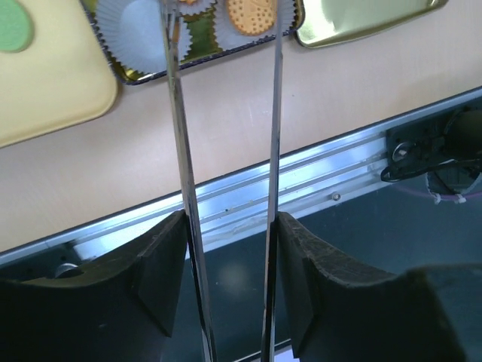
Query: Would turning the camera left reduce the error in centring the dark tin at pixel (143, 77)?
Result: yes
Query: If a hook dragged the yellow tray at pixel (53, 98) horizontally until it reached the nearer side edge of the picture, would it move right or left?
Result: left
Query: Is the part of the yellow tray at pixel (53, 98) lost if only the left half of the frame is kept?
Result: no
